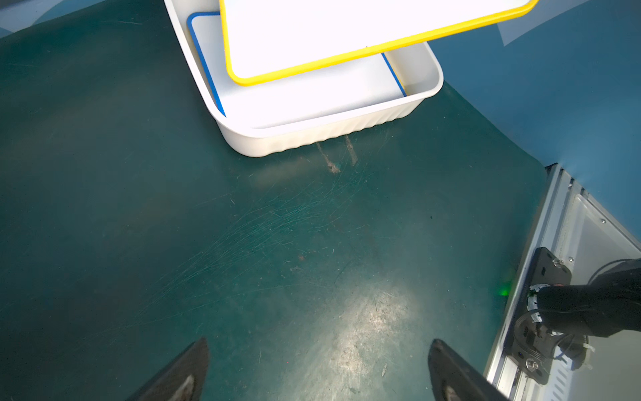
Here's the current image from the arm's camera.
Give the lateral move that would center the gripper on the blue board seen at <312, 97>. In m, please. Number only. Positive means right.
-0.006
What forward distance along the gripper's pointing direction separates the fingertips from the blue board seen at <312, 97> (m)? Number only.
0.307
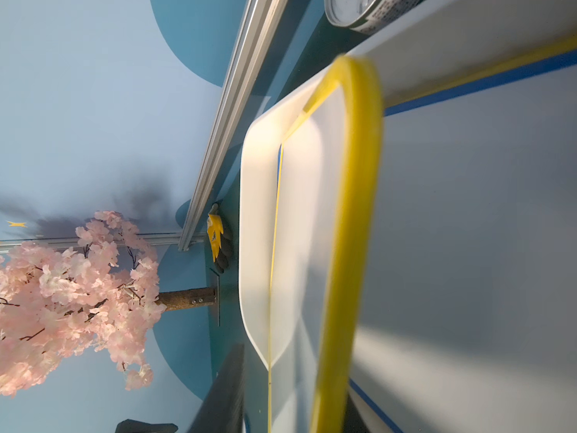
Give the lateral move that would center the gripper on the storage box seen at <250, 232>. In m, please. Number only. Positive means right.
-0.027
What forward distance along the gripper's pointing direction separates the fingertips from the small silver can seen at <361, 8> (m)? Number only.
0.128
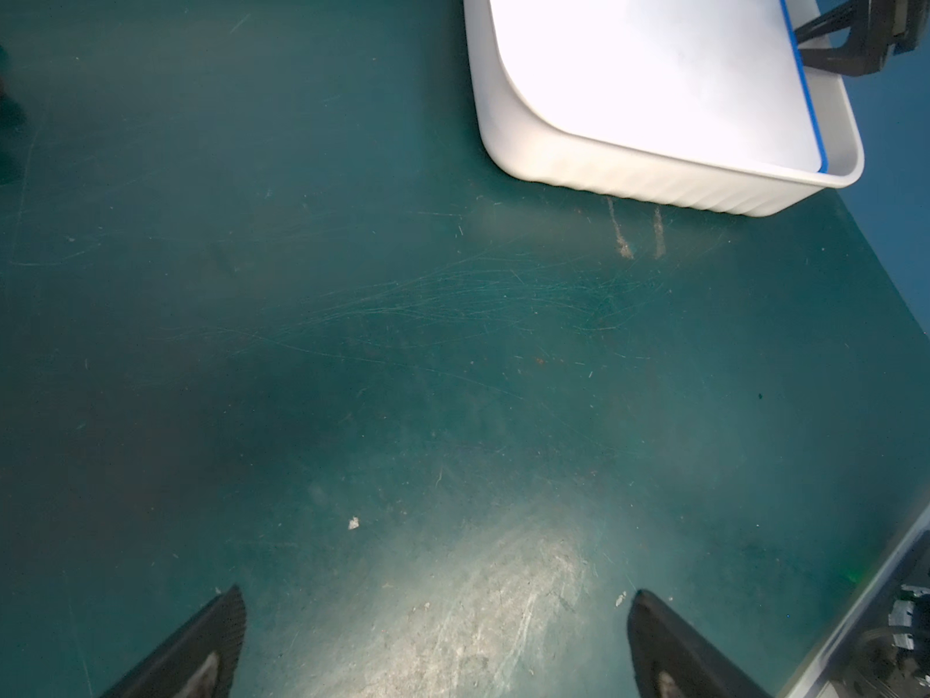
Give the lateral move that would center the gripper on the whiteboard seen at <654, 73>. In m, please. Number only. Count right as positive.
0.189
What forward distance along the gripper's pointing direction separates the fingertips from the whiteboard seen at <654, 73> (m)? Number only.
0.343
